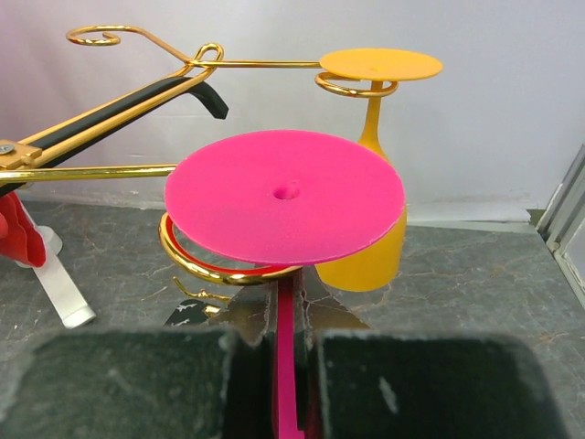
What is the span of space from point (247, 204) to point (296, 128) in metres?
0.366

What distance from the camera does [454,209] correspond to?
1.688 ft

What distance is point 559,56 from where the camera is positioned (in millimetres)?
372

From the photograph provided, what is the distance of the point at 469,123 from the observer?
1.412 feet

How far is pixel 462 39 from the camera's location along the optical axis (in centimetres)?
37.0

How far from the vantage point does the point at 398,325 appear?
38.7 cm

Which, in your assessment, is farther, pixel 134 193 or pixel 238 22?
pixel 134 193

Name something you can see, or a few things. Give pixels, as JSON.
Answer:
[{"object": "pink wine glass", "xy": [285, 194]}]

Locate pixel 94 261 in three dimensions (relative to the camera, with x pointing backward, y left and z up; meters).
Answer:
(-0.481, 0.269, -0.055)

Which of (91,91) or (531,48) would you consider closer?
(531,48)

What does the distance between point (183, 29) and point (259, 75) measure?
3.75 inches

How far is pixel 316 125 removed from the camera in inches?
17.71

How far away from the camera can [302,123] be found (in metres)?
0.450

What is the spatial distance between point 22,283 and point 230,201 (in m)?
0.488

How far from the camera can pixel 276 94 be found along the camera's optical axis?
0.428m

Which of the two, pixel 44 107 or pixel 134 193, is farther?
pixel 134 193

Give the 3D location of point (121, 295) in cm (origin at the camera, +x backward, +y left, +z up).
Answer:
(-43.4, 20.9, -9.2)
